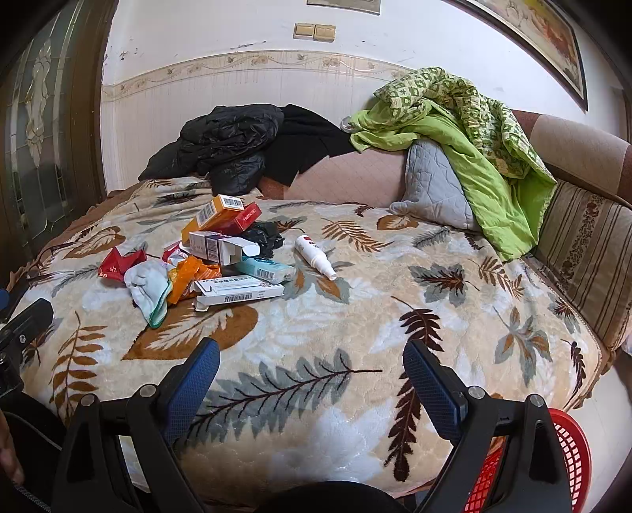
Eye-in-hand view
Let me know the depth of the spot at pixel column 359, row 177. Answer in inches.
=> ~28.8 inches.
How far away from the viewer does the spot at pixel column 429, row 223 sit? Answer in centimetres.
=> ~63.8 centimetres.
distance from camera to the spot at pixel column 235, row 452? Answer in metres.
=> ~0.153 metres.
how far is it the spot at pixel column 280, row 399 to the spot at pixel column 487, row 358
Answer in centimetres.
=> ~25.9 centimetres.
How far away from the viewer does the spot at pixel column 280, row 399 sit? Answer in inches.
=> ~7.7 inches.
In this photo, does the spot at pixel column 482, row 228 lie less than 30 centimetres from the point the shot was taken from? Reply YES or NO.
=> NO.
